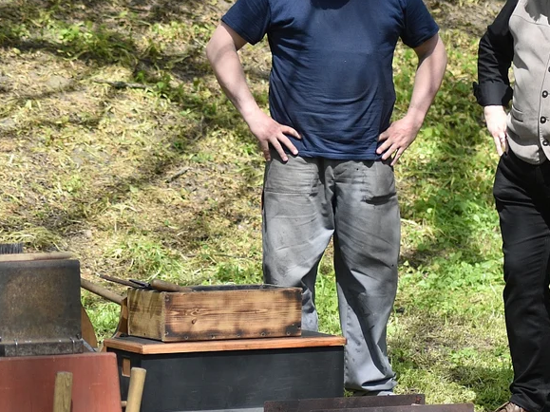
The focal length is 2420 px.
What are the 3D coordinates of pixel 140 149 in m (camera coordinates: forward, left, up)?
(20.49, 1.14, 0.48)

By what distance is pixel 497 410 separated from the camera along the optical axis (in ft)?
37.8

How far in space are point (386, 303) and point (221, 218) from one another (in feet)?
25.9

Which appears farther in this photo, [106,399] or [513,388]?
[513,388]

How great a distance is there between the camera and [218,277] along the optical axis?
57.8ft

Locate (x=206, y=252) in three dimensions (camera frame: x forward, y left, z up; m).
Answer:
(18.43, 0.52, -0.36)

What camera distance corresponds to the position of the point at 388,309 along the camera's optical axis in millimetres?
11639

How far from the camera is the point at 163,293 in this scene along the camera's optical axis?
995cm

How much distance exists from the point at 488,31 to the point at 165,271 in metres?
6.70

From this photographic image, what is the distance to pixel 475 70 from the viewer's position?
23902 millimetres

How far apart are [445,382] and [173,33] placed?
10.6 m

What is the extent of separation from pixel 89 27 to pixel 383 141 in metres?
12.0

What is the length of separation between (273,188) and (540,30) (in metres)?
1.53

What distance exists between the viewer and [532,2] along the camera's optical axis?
10.8m

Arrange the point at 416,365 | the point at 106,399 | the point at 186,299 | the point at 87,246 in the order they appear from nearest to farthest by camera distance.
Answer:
the point at 106,399
the point at 186,299
the point at 416,365
the point at 87,246

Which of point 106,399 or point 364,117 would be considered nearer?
point 106,399

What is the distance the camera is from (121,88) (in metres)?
21.7

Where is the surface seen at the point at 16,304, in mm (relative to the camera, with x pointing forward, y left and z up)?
(7500, 799, -304)

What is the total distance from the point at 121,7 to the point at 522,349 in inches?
522

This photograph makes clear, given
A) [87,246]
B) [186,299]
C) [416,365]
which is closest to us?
[186,299]

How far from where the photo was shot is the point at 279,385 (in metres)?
10.4

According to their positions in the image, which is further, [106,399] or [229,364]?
[229,364]

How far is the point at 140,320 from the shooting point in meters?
10.5
